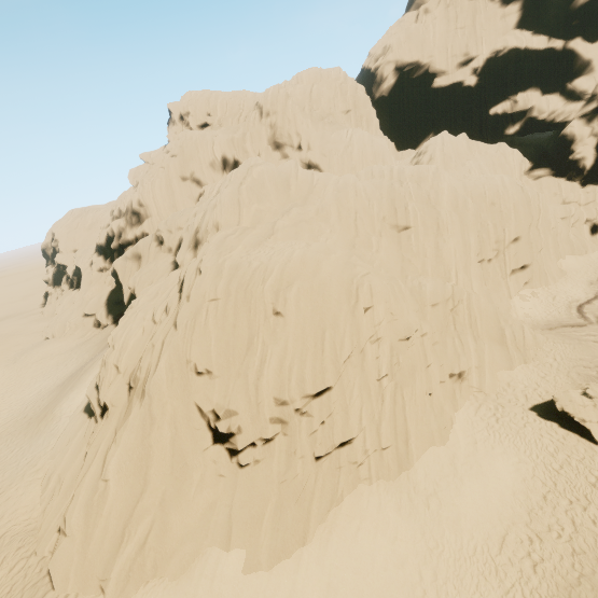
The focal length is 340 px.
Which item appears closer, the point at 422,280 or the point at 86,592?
the point at 86,592

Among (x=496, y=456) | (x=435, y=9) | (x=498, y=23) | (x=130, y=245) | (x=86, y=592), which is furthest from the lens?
(x=435, y=9)

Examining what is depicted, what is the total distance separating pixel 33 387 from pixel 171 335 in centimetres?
2211

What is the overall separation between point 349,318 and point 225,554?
32.9ft

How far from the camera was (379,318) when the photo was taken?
16.6 metres

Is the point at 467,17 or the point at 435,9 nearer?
the point at 467,17

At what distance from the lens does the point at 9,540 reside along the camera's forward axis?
1411cm

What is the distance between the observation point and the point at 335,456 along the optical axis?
582 inches

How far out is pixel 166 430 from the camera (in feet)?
45.0

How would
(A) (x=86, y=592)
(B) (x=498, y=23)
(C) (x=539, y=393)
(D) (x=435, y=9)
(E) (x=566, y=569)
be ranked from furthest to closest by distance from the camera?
1. (D) (x=435, y=9)
2. (B) (x=498, y=23)
3. (C) (x=539, y=393)
4. (E) (x=566, y=569)
5. (A) (x=86, y=592)

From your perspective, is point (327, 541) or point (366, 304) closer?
point (327, 541)

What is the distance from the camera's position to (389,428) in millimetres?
16589

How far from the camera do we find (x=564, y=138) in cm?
4064

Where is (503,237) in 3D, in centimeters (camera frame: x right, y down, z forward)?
(1748, -526, 3044)

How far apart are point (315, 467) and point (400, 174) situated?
86.0 feet

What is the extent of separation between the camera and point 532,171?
42.8m

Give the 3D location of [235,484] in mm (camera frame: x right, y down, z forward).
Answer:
(-2548, 7367, 13510)

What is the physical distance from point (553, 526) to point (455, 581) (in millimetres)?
4890

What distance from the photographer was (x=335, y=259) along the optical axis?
57.0 feet

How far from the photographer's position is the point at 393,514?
47.9 feet

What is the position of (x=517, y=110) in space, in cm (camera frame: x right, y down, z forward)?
(2665, -2306, 4373)

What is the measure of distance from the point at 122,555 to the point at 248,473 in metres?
5.03

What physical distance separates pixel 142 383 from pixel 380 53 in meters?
57.3
